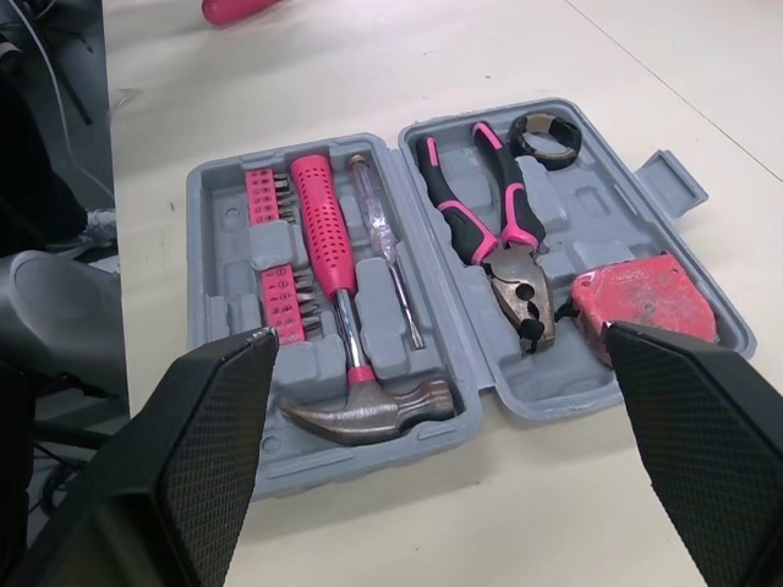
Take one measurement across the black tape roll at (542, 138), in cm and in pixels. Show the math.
Physical size ≈ 4.3 cm
Endpoints: (512, 126), (577, 153)
Size in the image = √((577 − 512)² + (153 − 126)²) = 70 px
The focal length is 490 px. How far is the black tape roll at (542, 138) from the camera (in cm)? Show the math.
Depth = focal length × physical size / size in the image = 490 × 4.3 / 70 = 30.1 cm
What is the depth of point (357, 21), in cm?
43.9
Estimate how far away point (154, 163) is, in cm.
32.7
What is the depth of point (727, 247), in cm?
26.9
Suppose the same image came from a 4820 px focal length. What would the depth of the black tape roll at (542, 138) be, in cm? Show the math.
Depth = focal length × physical size / size in the image = 4820 × 4.3 / 70 = 296.1 cm
